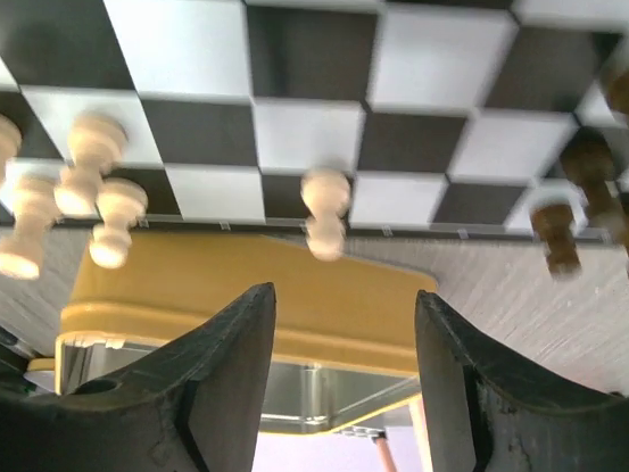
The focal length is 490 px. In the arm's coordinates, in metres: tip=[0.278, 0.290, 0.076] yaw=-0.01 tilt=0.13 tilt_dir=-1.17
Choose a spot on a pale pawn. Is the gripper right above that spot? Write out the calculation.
Pale pawn: at (96, 137)
Where the gripper would land: (339, 226)
Offset right in the picture ~ -0.070 m
Offset up in the picture ~ 0.031 m
Picture right, in the arm's axes = (cos(yaw), sin(yaw)) = (cos(-0.01), sin(-0.01)) = (1.000, -0.010)
Picture up, in the arm's axes = (-sin(yaw), cos(yaw)) = (0.010, 1.000)
Move = offset right * picture right + offset up * picture up = -0.070 * (1.000, -0.010) + 0.031 * (0.010, 1.000) = (-0.070, 0.032) m
Target = tip + move = (0.278, 0.290) + (-0.070, 0.032) = (0.208, 0.322) m
Length of the move = sqrt((-0.070)**2 + 0.032**2) = 0.077 m
Lined up (within 0.02 m)? 0.077 >= 0.02, so no
